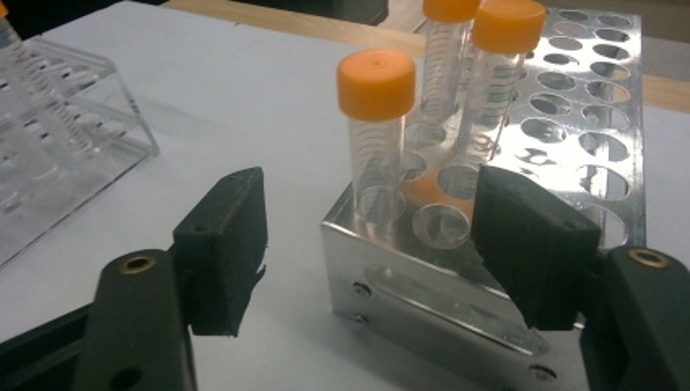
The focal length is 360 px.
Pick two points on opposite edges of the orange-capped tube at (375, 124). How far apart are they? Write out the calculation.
Physical span: about 5.9 cm
Edges: (375, 51), (375, 232)
Apparent span = 232 - 51 = 181 px
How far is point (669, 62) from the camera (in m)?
1.696
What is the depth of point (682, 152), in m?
0.254
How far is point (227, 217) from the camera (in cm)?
7.5
